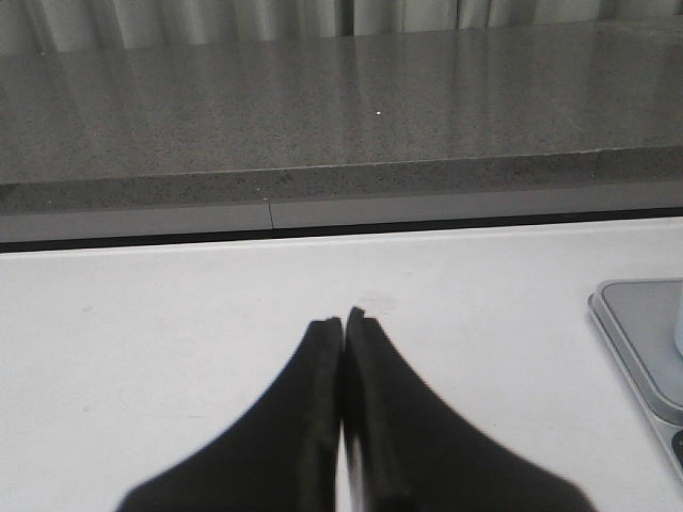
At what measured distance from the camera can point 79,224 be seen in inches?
24.97

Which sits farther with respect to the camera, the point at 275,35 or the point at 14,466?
the point at 275,35

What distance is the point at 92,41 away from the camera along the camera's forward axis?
1.131 m

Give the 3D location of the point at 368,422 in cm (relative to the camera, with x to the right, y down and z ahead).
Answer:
(0.4, 2.9, 8.0)

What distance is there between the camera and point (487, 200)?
2.024 feet

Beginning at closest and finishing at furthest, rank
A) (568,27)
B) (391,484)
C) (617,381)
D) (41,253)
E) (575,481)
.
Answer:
(391,484)
(575,481)
(617,381)
(41,253)
(568,27)

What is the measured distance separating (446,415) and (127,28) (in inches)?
47.59

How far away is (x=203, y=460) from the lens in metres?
0.066

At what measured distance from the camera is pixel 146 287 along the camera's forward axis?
572 millimetres

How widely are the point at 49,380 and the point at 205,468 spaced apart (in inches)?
18.94

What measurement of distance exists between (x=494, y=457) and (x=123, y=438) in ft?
1.365

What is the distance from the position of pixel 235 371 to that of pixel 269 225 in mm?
220

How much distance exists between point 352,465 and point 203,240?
22.93 inches

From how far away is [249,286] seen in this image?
1.853ft

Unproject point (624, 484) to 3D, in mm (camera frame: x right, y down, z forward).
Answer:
(191, 171, 357)

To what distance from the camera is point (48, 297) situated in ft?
1.865

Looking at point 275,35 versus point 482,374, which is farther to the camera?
point 275,35

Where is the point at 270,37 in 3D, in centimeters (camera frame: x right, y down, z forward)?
(-15.4, -41.5, 112.2)

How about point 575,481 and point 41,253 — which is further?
point 41,253

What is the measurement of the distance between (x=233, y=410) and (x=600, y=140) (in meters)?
0.481

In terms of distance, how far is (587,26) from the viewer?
1.053m

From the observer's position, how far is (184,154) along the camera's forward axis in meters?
0.635

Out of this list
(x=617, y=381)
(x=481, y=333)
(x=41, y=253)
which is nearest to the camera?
(x=617, y=381)
